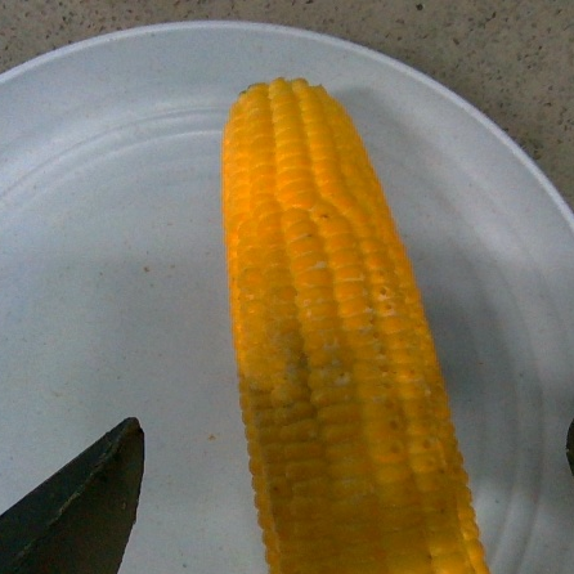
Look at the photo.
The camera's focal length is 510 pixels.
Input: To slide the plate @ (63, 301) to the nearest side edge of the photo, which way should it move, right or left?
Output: left
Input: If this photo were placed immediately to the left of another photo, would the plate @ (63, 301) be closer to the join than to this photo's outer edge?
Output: no
